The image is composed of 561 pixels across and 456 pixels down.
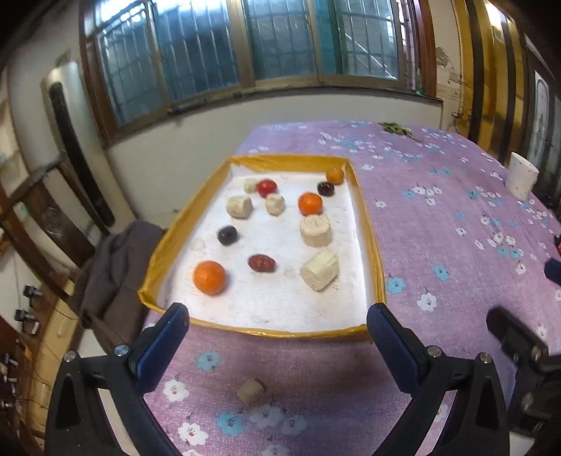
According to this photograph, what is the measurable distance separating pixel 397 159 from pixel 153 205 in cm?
196.4

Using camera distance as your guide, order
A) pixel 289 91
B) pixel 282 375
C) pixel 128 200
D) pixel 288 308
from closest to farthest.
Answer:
1. pixel 282 375
2. pixel 288 308
3. pixel 289 91
4. pixel 128 200

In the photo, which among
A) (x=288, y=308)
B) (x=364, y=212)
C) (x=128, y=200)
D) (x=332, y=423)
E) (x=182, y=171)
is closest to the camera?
(x=332, y=423)

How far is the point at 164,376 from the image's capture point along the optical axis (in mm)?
156

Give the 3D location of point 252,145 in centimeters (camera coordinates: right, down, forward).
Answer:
(-6.7, -26.8, 55.9)

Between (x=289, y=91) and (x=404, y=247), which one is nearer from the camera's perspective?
(x=404, y=247)

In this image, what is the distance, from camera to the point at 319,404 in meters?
0.131

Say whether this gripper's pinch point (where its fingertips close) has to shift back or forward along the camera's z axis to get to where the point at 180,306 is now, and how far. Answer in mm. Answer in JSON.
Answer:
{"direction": "back", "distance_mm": 35}

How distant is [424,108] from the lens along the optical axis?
1029 mm

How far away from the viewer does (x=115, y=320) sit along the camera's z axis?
441 mm

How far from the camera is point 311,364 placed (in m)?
0.161

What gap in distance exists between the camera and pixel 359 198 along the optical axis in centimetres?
26.6

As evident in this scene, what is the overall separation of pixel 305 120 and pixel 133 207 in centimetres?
174.3

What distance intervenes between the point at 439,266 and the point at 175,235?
0.328m

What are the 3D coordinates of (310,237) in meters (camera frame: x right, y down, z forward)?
(0.038, -0.005, 0.243)

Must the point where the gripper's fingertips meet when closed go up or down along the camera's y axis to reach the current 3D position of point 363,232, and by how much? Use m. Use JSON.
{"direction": "up", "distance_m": 0.046}

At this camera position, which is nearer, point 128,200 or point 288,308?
point 288,308

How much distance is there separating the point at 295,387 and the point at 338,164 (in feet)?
1.148

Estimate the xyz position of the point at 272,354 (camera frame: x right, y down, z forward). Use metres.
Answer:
(-0.004, 0.100, 0.172)

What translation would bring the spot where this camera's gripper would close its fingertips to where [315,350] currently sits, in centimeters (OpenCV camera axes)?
(3.4, 6.1, 3.9)

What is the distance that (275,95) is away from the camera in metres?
1.133

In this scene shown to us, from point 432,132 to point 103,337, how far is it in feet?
4.363

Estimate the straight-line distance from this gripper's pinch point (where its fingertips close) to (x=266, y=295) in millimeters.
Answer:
86

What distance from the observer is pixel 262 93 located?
1.126 meters

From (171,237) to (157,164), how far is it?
160.2cm

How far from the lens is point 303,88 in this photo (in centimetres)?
109.3

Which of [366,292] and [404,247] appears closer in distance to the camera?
[366,292]
